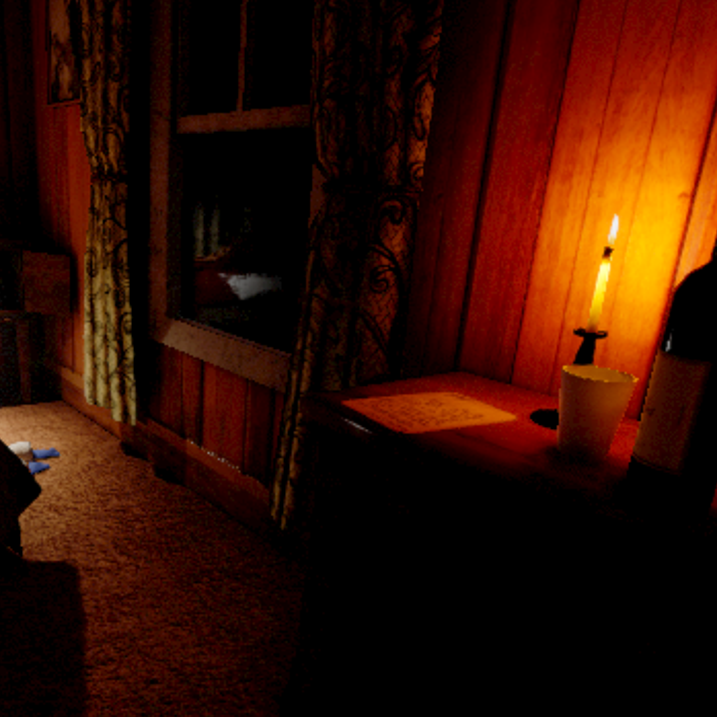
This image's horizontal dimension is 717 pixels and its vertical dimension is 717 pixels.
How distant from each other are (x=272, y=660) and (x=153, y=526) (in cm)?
86

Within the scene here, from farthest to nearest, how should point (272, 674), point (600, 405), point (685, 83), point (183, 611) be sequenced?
point (183, 611)
point (272, 674)
point (685, 83)
point (600, 405)

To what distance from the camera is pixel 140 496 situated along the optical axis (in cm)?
259

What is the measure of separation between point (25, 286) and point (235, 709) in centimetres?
271

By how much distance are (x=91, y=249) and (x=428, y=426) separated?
217cm

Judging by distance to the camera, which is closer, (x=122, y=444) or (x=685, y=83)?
(x=685, y=83)

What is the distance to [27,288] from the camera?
3403 mm

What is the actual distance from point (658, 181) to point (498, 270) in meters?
0.37

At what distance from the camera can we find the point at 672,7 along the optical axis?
1.32 meters

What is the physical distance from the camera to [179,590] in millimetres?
1970

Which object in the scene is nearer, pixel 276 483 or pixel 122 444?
pixel 276 483

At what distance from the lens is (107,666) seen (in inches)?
62.6

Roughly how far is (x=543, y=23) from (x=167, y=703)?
68.8 inches

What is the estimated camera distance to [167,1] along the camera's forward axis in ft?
8.08

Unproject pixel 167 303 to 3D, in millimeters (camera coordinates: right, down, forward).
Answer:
(-802, -215, 2676)

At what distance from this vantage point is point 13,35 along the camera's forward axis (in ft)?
11.5

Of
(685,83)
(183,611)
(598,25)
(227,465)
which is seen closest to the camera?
(685,83)

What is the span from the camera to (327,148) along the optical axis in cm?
172

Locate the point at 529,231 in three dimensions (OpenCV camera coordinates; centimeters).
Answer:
(36, -27, 154)

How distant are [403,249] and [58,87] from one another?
253cm

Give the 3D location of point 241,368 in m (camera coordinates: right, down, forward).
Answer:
(-0.43, 0.05, 2.29)

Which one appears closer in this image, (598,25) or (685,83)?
(685,83)

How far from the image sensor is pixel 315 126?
1783mm
